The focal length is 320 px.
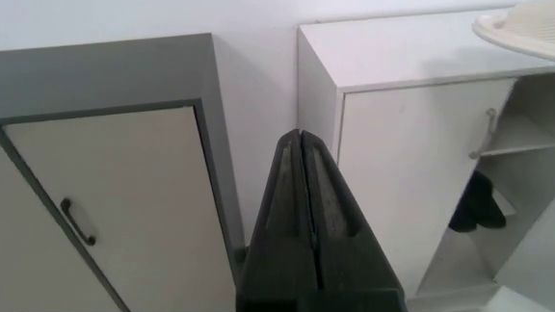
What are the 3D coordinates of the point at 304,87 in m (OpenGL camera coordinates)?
(0.058, 0.145, -0.660)

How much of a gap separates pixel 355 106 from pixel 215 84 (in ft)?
1.010

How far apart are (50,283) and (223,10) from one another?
655mm

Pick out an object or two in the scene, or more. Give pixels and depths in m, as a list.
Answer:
- shelf (521, 135): 0.691 m
- metal handle (488, 134): 0.520 m

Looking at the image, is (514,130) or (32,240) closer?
(32,240)

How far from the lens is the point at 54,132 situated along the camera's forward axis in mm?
430

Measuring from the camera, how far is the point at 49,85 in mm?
483

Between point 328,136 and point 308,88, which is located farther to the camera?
point 308,88

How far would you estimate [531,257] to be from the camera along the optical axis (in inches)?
30.66

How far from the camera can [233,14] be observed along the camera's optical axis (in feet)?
2.099

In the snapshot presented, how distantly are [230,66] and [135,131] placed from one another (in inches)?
12.91

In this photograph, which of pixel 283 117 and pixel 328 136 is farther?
pixel 283 117

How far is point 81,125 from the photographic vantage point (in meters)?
0.429

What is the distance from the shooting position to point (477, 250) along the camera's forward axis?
949 mm

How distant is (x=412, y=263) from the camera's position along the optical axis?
0.763 metres

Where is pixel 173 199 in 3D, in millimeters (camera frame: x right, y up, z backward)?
(-176, -75, -534)

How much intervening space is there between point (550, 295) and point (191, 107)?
98.4 centimetres

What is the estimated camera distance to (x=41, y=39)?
622 millimetres
